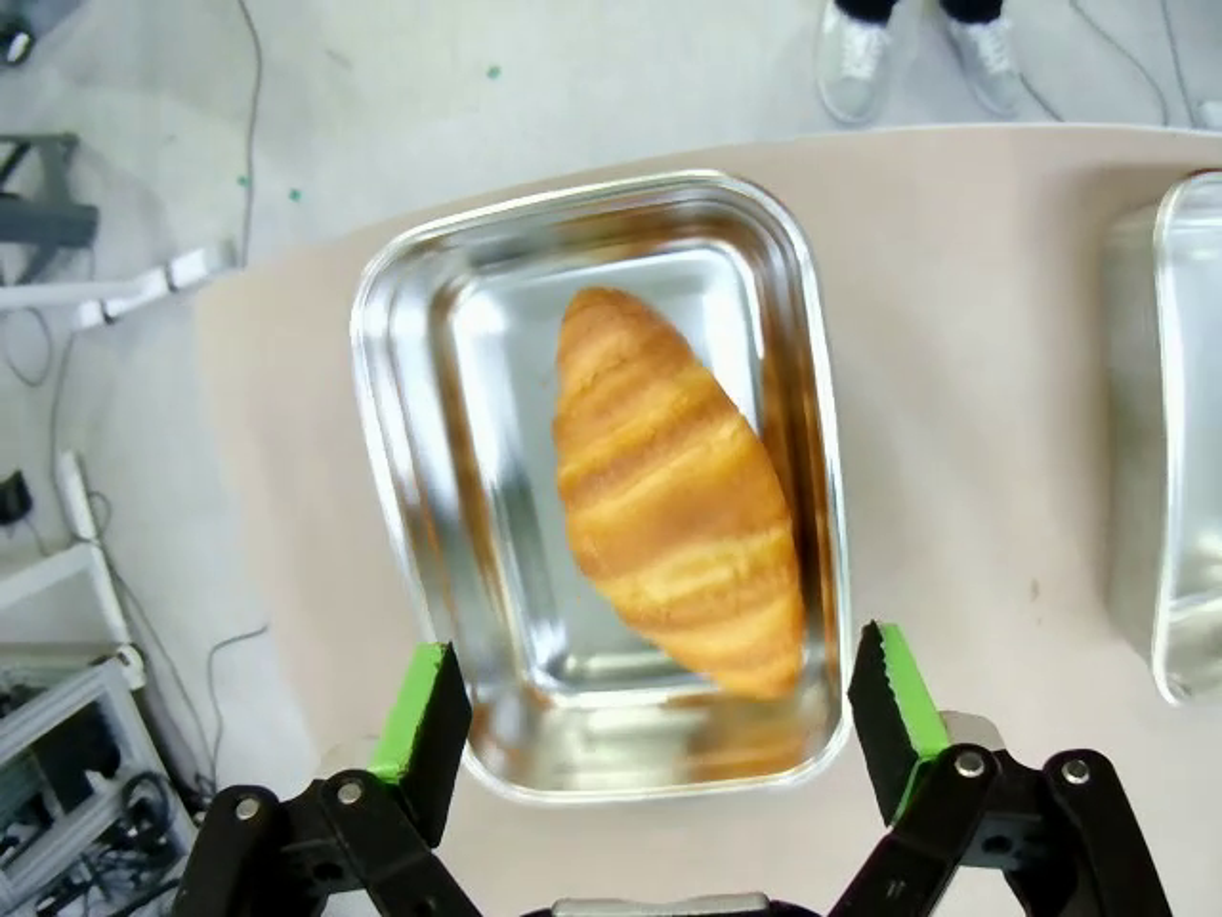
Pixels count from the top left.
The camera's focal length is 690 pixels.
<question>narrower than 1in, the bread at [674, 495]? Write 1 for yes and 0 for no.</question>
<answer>0</answer>
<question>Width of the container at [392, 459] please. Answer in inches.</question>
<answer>5.1in</answer>
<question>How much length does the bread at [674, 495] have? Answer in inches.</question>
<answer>4.5in</answer>
